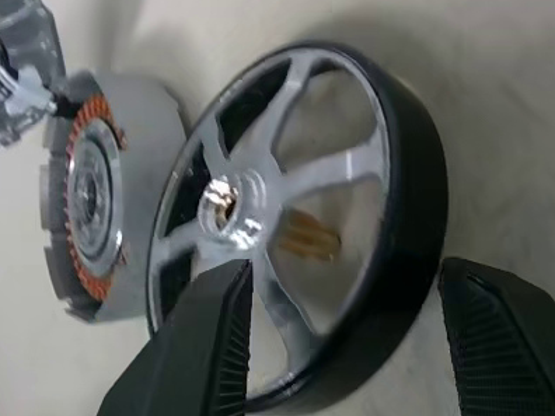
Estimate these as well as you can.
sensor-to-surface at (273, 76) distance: 12.4 cm
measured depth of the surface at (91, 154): 20.6 cm
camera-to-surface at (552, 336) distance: 6.8 cm
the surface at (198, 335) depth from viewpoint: 7.1 cm
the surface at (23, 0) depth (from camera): 18.7 cm
